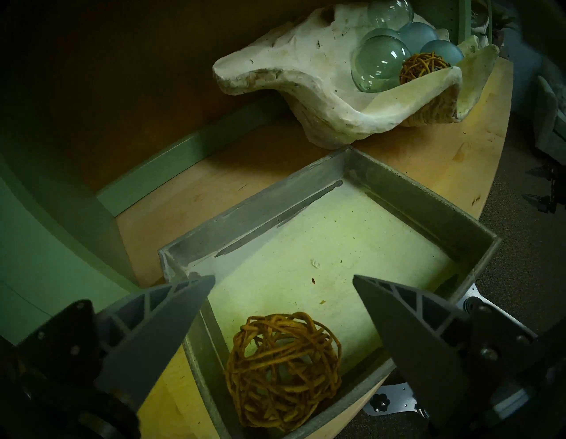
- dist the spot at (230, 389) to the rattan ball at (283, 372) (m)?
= 0.040
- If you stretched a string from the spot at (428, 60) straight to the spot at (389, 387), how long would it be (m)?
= 0.873
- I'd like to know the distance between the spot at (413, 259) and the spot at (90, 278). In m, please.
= 0.278
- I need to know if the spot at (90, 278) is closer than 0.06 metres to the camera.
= no
